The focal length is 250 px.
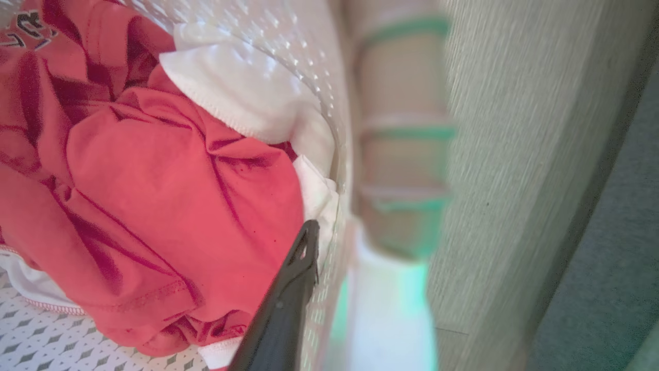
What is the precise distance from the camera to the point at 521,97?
18.2 centimetres

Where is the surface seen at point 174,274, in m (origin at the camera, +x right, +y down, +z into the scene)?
(-0.102, 0.060, 0.168)

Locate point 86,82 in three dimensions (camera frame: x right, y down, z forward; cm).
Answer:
(-16.2, -6.8, 16.4)

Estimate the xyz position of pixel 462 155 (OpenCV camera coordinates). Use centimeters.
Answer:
(10.2, -2.2, 19.4)

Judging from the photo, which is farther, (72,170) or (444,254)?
(444,254)

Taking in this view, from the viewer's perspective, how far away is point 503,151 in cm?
18.9

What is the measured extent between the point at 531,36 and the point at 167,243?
289mm

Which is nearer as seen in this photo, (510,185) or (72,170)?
(72,170)

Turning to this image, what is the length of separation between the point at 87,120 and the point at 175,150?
62mm

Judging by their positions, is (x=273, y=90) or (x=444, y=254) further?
(x=444, y=254)

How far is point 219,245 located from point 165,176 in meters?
0.06

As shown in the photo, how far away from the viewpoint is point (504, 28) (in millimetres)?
176

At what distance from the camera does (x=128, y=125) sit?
0.16 metres

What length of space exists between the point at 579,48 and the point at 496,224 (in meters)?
0.14

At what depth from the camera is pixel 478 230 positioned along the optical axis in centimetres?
20.2

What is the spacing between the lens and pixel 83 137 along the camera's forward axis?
0.519ft

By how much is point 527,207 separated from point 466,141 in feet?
0.23

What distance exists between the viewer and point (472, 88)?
0.608 ft

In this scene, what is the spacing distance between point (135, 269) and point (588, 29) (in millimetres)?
344

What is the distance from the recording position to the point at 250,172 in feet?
0.51

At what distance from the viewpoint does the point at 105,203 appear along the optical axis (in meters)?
0.16
